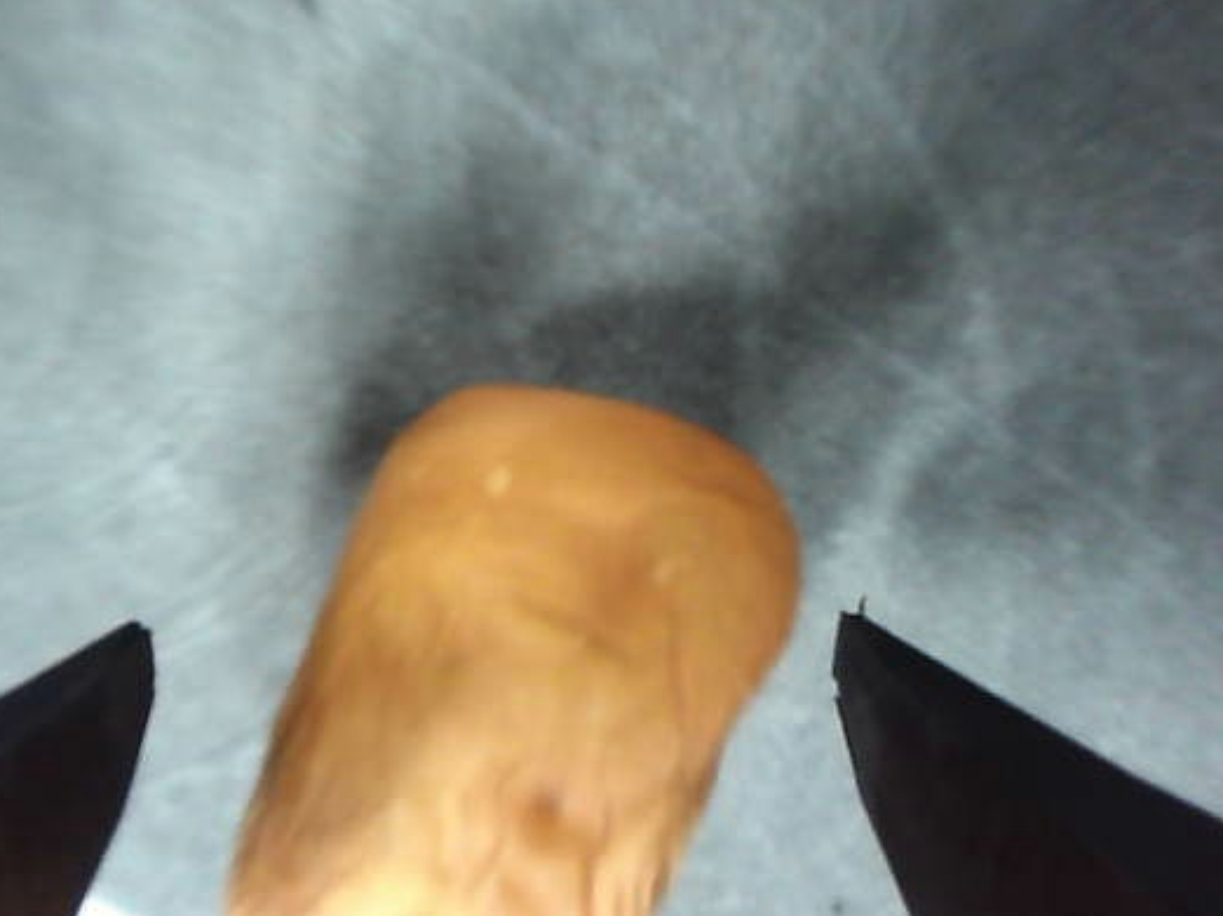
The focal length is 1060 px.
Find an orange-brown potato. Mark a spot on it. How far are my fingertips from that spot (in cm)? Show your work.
Where the fingertips would meet: at (501, 655), depth ~ 12.3 cm
Orange-brown potato: at (555, 616), depth ~ 9.5 cm
Ahead = object depth - fingertip depth = 9.5 - 12.3 = -2.8 cm
Right of the fingertips ~ 0.5 cm
Down from the fingertips ~ -1.0 cm
Total distance = sqrt(ahead**2 + right**2 + down**2) = sqrt((-2.8)**2 + 0.5**2 + (-1.0)**2) = 3.0 cm
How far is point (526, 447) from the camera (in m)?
0.10
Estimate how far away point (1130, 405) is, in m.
0.13
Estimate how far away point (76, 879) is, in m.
0.10
